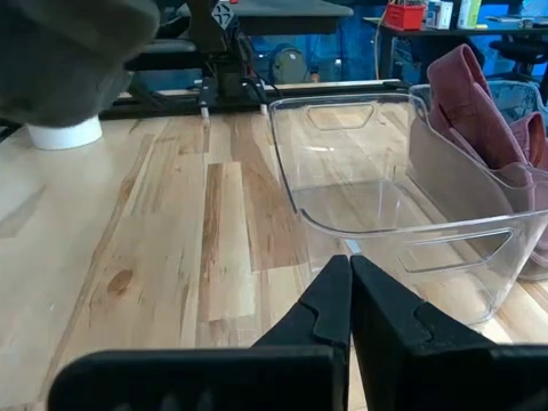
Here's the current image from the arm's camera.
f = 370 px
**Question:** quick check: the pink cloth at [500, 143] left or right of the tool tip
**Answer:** right

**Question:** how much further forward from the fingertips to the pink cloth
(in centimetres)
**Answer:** about 20.4 cm

